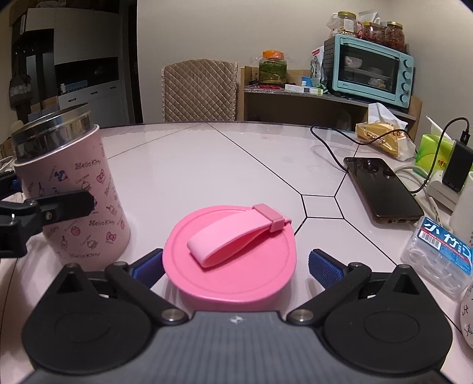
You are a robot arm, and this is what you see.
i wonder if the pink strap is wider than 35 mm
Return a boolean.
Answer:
False
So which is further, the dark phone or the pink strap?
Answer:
dark phone
